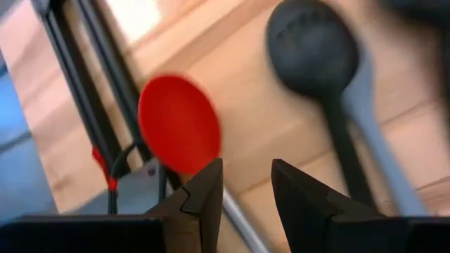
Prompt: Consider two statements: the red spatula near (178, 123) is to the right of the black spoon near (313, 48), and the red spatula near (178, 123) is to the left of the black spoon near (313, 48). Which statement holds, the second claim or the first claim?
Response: The second claim.

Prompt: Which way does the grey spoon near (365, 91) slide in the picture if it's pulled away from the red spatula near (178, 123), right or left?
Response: Right.

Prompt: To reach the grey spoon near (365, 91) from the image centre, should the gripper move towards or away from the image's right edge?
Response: Towards.

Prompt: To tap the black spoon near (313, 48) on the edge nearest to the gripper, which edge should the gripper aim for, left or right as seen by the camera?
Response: Left.

